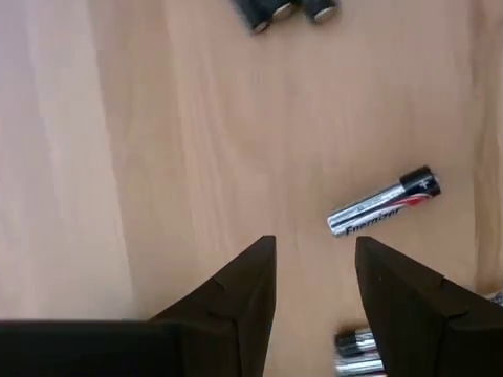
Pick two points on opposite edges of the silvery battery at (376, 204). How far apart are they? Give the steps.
Real span ~ 5.0 cm
Endpoints: (329, 227), (436, 177)
Apparent span = sqrt((436 - 329)**2 + (227 - 177)**2) = 118 px
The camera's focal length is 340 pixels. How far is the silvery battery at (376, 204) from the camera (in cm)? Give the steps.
Distance = focal length * real span / apparent span = 340 * 5.0 / 118 = 14.4 cm
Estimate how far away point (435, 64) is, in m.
0.142
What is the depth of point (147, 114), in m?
0.184
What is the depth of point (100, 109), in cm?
19.3
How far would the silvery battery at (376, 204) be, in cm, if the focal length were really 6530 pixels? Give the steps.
Distance = focal length * real span / apparent span = 6530 * 5.0 / 118 = 276.7 cm
